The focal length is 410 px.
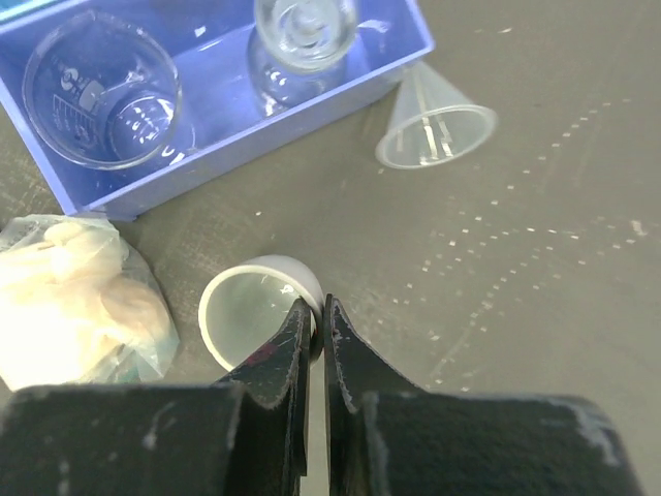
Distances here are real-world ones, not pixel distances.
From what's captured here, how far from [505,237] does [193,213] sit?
195 mm

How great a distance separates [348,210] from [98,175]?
0.133 metres

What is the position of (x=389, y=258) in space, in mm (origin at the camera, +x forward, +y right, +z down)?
(250, 37, 5)

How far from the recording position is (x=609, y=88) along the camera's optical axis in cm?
27.2

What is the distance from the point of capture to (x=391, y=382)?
0.257ft

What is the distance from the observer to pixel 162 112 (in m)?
0.223

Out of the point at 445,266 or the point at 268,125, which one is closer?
the point at 268,125

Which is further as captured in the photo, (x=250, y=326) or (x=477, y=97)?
(x=477, y=97)

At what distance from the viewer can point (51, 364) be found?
19.5cm

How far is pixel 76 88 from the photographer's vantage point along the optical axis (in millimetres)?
182

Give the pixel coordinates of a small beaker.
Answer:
[247,310]

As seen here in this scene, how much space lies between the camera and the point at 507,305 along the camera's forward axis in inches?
10.34

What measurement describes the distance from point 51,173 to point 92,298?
0.230ft

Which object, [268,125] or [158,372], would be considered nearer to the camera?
[268,125]

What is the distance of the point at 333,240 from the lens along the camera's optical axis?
0.801ft

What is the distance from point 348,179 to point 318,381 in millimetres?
173

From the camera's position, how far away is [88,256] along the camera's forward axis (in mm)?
199

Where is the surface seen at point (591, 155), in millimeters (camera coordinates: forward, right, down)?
(270, 176, -65)
